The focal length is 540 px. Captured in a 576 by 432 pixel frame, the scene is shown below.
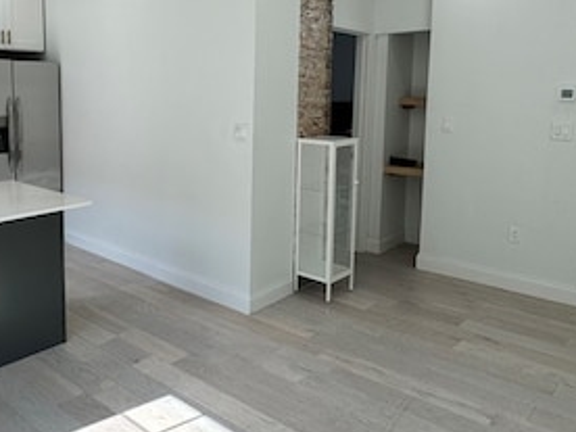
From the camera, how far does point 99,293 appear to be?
3929 millimetres

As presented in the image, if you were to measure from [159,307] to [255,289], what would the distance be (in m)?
0.68

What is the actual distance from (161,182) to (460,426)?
252cm

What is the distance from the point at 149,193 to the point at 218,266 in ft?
2.88

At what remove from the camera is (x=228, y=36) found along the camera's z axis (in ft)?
11.6

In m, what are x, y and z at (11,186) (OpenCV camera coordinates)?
(-1.83, -0.19, 3.28)

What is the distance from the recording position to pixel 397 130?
5439 millimetres

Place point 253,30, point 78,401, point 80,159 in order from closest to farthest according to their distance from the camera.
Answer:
point 78,401 < point 253,30 < point 80,159

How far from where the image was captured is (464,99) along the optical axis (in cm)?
448

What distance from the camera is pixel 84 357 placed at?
3028 millimetres

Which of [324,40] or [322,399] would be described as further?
[324,40]

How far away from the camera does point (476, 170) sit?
455 centimetres

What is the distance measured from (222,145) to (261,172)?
34cm

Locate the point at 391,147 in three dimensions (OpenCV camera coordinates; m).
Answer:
(0.92, -0.69, 5.39)

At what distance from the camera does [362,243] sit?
550 centimetres

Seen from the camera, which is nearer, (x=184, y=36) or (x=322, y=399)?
(x=322, y=399)

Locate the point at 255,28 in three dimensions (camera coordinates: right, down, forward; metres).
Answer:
(-0.23, -1.23, 3.40)

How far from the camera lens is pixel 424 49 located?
17.7 feet

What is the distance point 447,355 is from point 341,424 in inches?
39.7

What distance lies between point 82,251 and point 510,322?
11.3 ft

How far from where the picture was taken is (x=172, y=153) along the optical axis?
404 cm

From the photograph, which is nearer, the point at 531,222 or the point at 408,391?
the point at 408,391

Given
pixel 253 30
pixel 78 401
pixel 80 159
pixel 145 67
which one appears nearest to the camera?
pixel 78 401
